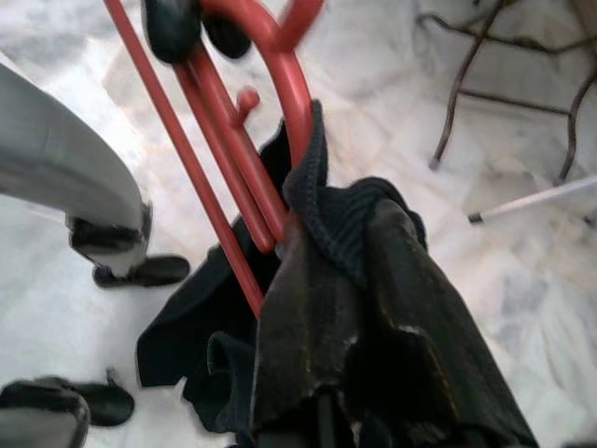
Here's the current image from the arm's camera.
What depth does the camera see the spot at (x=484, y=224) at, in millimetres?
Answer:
968mm
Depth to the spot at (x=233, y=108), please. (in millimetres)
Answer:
126mm
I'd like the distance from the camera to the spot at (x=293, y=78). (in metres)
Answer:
0.103m
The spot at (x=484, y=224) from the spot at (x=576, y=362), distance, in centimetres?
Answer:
38.1cm
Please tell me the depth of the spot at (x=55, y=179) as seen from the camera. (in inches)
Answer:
12.3in
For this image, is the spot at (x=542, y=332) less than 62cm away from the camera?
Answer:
Nope
